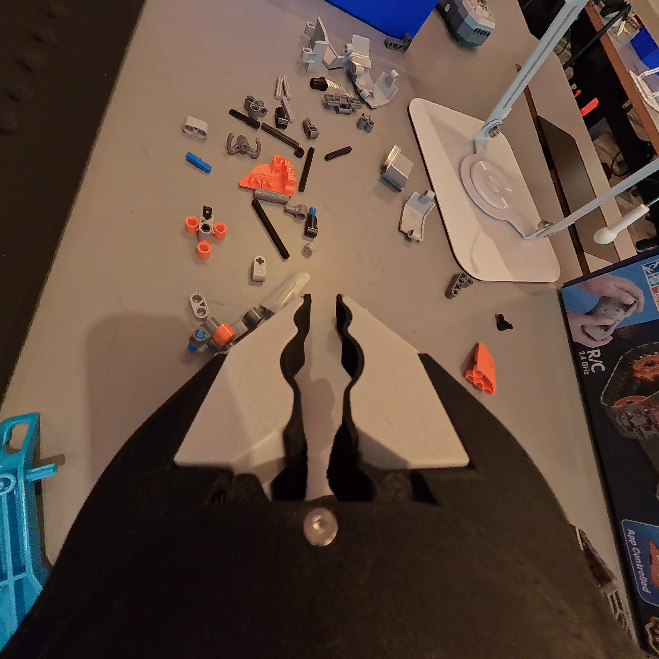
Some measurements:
Find which of pixel column 522, row 423 and pixel column 162, row 94 lies farther from the camera.
=> pixel column 522, row 423
From the camera's point of view, which is nearer: pixel column 181, row 255 or pixel column 609, row 432?
=> pixel column 181, row 255
Calculate the distance from pixel column 162, row 94 to pixel column 496, row 89. [centimeters] Round it.
=> approx. 47 cm
What's the range from the camera to pixel column 553, row 369 (centimeters)? Round it.
=> approx. 29 cm
Of the two, pixel column 575, row 214 and pixel column 496, row 89, which is closest to the camera?
=> pixel column 575, row 214
Distance, pixel column 553, row 369 to pixel column 181, row 255 (centimeters)? Round it.
=> approx. 34 cm
